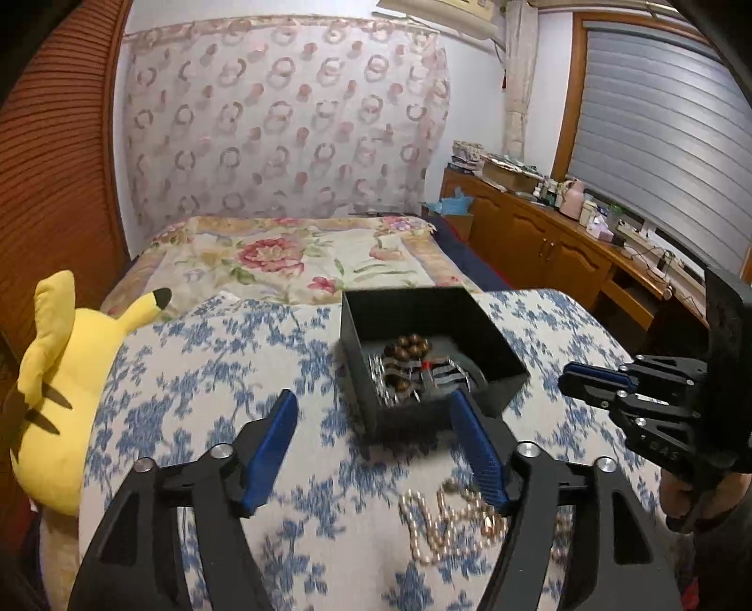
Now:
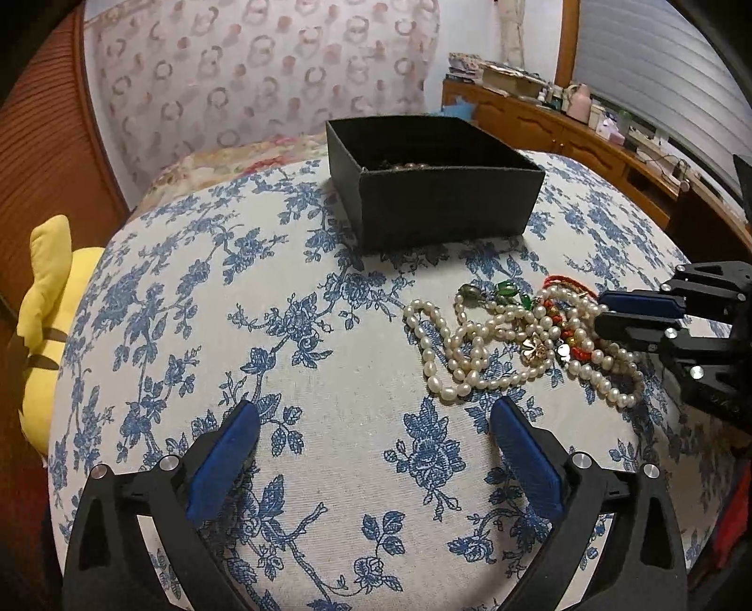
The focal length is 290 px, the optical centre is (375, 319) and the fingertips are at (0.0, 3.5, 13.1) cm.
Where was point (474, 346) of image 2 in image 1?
[448, 529]
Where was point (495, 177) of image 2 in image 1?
[483, 388]
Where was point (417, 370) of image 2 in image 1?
[406, 544]
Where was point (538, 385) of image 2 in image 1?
[491, 550]
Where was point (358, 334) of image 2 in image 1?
[365, 517]
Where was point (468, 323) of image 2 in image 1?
[446, 510]
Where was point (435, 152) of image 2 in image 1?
[432, 314]
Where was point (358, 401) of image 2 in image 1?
[364, 565]
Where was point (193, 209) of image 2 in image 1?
[209, 343]
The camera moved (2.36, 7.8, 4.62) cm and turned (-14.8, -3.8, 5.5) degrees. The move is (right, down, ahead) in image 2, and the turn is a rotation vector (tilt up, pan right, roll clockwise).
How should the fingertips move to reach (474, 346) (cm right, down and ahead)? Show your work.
In image 1: (448, 529)
Lens distortion: too large to triangulate
Estimated depth ≈ 13.0 cm
Right of the camera ≈ 4.6 cm
Down from the camera ≈ 1.3 cm
Offset = (right, down, depth) − fingertips = (4.6, 1.3, 13.0) − (0.0, 3.5, 13.1) = (4.6, -2.2, -0.1) cm
Would closing now pinch that exact spot? no
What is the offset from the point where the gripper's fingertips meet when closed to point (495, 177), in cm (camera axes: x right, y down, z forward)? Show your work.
In image 1: (483, 388)
Lens distortion: too large to triangulate
Estimated depth ≈ 14.6 cm
Right of the camera ≈ 7.1 cm
Down from the camera ≈ -8.4 cm
Offset = (right, down, depth) − fingertips = (7.1, -8.4, 14.6) − (0.0, 3.5, 13.1) = (7.1, -11.9, 1.5) cm
Would closing now pinch that exact spot? no
